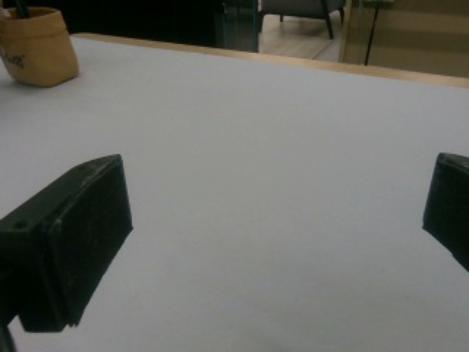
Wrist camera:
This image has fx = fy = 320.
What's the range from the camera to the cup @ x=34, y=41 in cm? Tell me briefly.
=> Measured from the camera, the cup @ x=34, y=41 is 35.8 centimetres away.
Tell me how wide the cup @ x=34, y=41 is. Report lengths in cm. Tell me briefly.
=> The physical width of the cup @ x=34, y=41 comes out to 7.9 centimetres.
